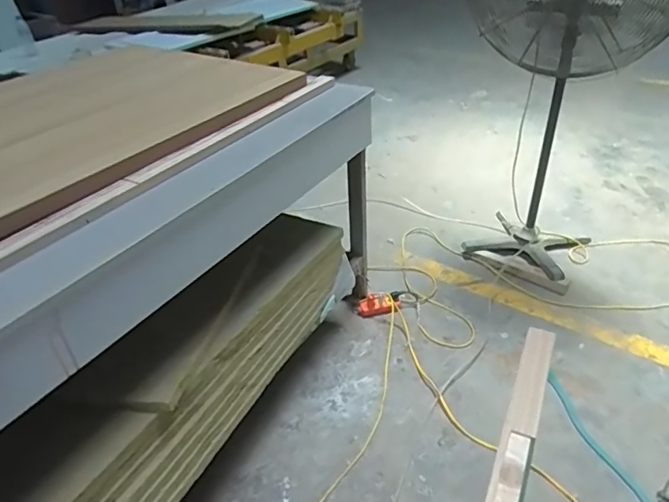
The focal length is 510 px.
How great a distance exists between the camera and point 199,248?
109.2 cm

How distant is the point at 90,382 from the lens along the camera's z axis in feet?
3.637

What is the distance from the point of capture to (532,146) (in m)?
2.212

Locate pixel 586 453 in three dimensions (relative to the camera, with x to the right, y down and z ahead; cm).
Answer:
(73.8, 59.2, 146.3)

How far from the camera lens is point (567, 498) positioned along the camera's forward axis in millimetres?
1344

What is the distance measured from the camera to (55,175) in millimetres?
1079

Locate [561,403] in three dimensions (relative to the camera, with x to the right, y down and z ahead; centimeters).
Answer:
(72.4, 48.5, 159.2)

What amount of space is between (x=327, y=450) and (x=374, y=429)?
15.4 centimetres

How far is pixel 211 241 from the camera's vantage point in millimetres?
1111

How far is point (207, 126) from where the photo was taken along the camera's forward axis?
1246mm

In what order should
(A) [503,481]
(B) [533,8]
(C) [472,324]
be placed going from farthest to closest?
(C) [472,324]
(B) [533,8]
(A) [503,481]

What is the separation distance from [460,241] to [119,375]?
149.6 centimetres

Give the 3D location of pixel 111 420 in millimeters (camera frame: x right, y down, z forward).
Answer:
(-476, 363, 1112)

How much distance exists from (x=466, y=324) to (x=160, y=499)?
1179mm

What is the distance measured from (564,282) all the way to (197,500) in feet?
4.902

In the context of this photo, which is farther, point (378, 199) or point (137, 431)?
point (378, 199)

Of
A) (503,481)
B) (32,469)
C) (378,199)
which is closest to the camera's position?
(503,481)

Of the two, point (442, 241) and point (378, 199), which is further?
point (378, 199)

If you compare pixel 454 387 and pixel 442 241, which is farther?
pixel 442 241

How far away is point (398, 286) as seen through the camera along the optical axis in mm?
2038

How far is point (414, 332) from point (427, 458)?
49.2 cm

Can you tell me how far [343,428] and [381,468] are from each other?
0.176m

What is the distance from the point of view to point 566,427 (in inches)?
60.37
